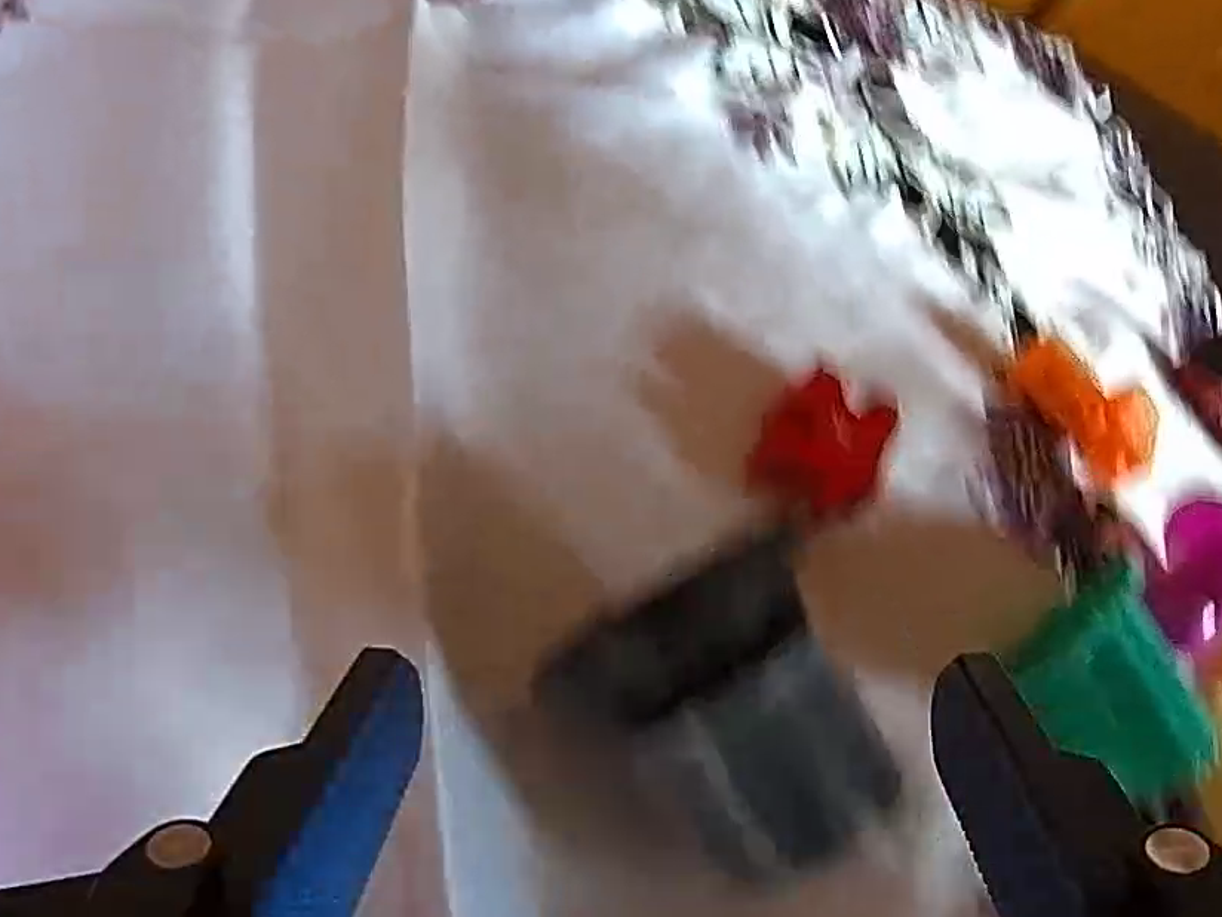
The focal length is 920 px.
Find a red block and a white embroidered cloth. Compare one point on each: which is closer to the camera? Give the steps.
Red block: pixel (820, 445), depth ≈ 22.6 cm
White embroidered cloth: pixel (119, 304), depth ≈ 17.1 cm
Depths: 17.1 < 22.6
Closer: white embroidered cloth
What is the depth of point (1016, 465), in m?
0.275
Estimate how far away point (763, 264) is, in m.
0.272
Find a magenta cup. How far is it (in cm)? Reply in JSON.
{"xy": [1221, 572], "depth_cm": 24.5}
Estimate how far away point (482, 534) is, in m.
0.184
